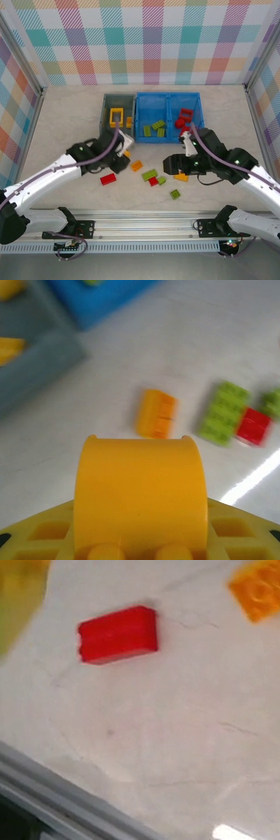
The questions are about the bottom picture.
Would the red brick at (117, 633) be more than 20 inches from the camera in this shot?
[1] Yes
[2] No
2
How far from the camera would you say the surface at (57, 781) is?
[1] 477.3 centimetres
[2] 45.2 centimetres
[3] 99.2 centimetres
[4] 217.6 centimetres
2
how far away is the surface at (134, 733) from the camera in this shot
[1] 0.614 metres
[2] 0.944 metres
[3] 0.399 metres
3
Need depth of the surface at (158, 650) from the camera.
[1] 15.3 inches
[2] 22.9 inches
1
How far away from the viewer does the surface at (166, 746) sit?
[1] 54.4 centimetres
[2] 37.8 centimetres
2
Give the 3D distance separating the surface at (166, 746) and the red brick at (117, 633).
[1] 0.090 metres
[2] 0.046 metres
1
